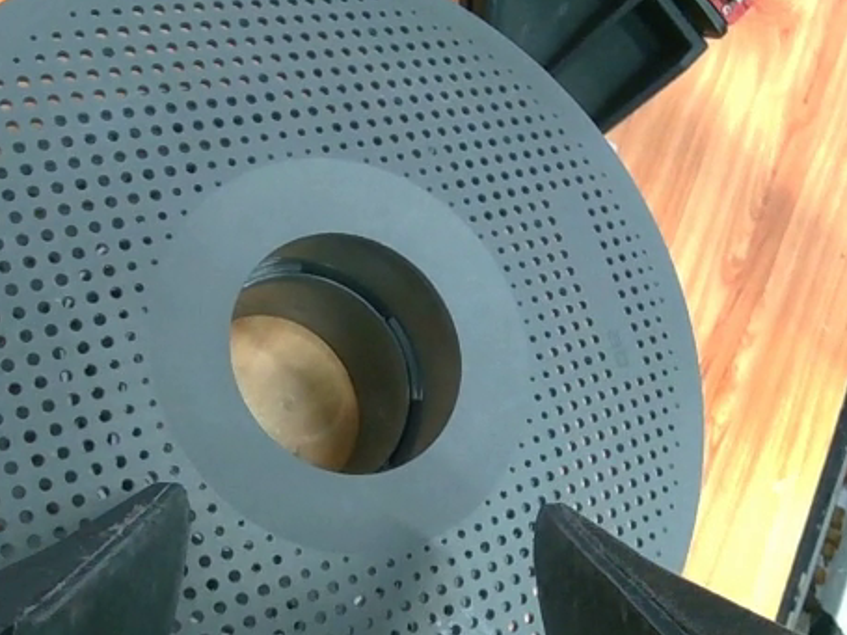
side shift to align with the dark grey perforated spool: Left: 3.8 centimetres
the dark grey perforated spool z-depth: 17.5 centimetres
